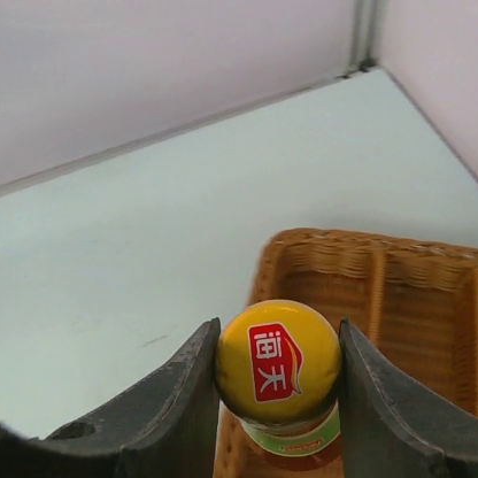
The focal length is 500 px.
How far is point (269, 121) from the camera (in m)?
0.611
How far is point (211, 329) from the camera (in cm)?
13.0
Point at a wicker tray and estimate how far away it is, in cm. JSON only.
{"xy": [438, 299], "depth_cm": 47.3}
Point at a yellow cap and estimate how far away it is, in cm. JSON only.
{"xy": [279, 356], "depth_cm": 12.1}
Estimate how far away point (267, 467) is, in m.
0.403
